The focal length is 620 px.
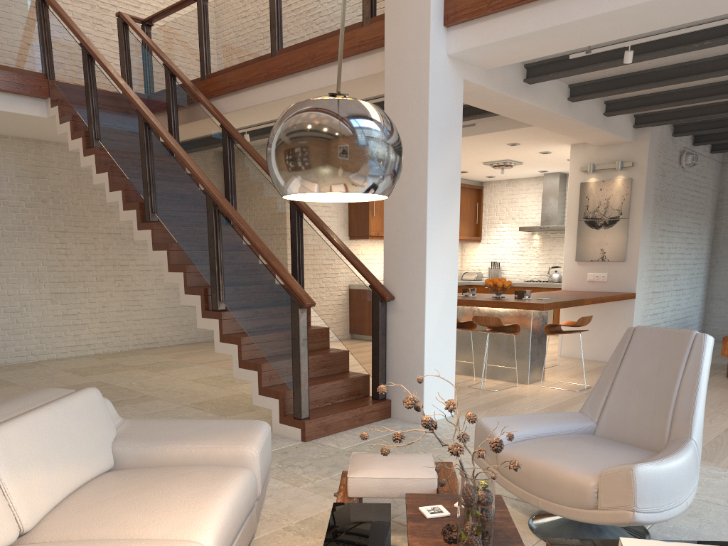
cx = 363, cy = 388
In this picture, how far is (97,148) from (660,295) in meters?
7.23

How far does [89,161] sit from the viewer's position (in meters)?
6.27

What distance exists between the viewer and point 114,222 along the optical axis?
8.89 meters

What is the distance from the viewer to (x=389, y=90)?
4.86 m

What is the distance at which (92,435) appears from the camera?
2808 mm

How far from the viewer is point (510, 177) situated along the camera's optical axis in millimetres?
11445

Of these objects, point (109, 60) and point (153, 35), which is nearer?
point (153, 35)

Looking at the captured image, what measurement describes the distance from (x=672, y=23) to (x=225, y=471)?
13.3 ft

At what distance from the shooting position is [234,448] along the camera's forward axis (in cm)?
293

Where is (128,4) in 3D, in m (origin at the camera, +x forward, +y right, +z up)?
(8.61, -3.28, 5.34)

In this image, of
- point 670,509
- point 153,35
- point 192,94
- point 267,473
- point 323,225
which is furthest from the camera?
point 153,35

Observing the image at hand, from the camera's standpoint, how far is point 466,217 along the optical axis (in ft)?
39.2

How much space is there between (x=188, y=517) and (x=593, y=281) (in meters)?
7.23

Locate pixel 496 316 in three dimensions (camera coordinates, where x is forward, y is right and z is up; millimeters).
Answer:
(6896, 1475, 807)

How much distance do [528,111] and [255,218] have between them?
9.33ft

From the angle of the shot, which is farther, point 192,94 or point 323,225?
point 192,94

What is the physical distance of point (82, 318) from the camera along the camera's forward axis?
8737mm

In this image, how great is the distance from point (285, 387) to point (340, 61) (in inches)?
145

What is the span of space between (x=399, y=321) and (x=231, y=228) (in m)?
1.55

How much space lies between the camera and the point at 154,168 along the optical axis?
5571 millimetres

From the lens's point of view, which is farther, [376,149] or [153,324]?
[153,324]

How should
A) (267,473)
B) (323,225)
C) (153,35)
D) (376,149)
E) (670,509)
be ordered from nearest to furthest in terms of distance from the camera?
(376,149) → (670,509) → (267,473) → (323,225) → (153,35)

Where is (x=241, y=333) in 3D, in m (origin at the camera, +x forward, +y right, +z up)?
(5.30, -1.05, 0.47)
